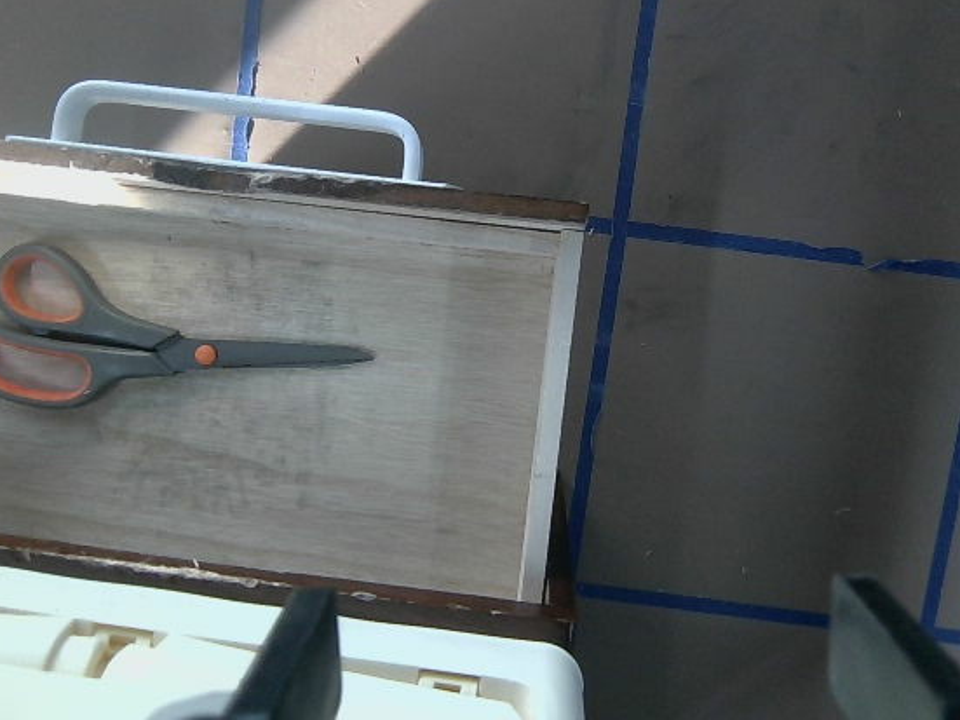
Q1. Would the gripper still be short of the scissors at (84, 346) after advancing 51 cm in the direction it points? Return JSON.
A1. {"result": false}

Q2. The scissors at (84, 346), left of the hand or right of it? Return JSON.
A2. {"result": "left"}

